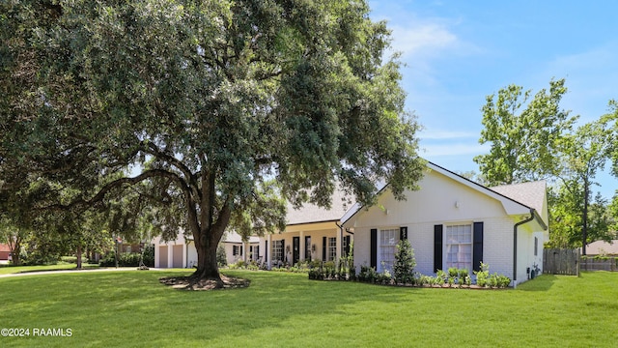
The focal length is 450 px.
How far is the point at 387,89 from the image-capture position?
613 inches

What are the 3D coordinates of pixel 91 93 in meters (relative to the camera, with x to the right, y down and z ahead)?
(-4.88, -1.81, 10.05)

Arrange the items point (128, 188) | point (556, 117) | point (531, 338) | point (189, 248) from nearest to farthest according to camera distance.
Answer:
point (531, 338), point (128, 188), point (189, 248), point (556, 117)

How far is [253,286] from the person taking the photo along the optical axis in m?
16.1

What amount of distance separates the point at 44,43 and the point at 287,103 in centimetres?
622

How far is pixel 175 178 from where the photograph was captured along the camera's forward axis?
18.2 m

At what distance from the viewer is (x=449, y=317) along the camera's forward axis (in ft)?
30.3

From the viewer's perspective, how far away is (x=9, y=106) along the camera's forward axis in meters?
10.5

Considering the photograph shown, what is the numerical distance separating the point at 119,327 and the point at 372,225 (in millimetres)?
13253

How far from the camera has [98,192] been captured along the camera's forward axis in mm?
17969

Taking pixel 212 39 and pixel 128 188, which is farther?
pixel 128 188

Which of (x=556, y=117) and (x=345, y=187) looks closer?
(x=345, y=187)

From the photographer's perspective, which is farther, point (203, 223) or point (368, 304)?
point (203, 223)

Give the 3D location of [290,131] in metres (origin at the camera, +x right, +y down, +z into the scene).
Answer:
(-0.53, -1.19, 12.75)

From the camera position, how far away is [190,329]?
827 centimetres

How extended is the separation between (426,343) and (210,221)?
11950 millimetres

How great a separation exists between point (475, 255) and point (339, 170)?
6.08 meters

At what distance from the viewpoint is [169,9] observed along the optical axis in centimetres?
976

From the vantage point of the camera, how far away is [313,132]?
13039 mm

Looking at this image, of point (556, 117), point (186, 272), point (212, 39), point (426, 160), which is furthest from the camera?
point (556, 117)

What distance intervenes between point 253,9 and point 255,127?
3.99 meters

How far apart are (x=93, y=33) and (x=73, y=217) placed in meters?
12.9

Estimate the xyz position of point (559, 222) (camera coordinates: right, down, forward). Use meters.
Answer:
(22.13, 4.31, 39.62)
